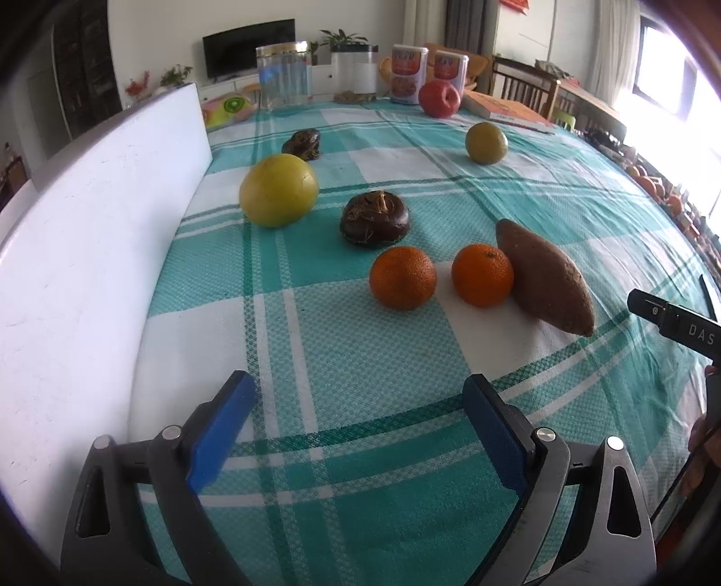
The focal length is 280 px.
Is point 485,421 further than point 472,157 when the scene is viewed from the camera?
No

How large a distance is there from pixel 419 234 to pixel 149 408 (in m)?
0.192

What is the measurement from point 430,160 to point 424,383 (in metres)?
0.231

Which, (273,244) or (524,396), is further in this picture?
(273,244)

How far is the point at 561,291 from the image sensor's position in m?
0.116

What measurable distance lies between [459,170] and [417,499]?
273 millimetres

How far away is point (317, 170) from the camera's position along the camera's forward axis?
23.6 centimetres

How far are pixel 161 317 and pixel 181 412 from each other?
2.45 inches

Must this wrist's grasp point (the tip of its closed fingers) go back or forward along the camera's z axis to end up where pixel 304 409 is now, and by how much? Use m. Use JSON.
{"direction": "back", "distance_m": 0.020}

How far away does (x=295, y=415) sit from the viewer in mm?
109

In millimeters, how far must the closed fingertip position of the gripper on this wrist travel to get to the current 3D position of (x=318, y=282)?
53

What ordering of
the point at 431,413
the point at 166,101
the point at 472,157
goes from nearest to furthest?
the point at 431,413
the point at 166,101
the point at 472,157

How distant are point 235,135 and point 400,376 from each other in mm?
381

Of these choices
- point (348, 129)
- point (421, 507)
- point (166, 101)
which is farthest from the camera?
point (348, 129)

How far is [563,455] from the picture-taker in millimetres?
53

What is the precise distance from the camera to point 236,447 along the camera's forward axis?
0.322ft

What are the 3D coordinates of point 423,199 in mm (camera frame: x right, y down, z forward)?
(52, -78, 205)

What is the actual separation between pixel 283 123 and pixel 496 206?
12.31 inches

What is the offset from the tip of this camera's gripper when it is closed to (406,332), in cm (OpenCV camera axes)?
(2.5, -1.8, 0.4)

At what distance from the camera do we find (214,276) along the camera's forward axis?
15.5 cm

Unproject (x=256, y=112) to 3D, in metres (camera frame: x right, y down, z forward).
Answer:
(-0.177, -0.325, 0.385)

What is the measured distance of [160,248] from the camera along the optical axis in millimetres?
158

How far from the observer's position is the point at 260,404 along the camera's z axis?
111mm

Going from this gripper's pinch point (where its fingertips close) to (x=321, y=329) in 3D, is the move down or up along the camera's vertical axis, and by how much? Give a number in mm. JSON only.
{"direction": "up", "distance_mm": 20}

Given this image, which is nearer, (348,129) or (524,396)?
(524,396)

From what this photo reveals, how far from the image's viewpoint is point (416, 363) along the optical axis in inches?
4.93

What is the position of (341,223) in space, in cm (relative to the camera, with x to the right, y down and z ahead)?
(-0.9, -4.5, 16.4)
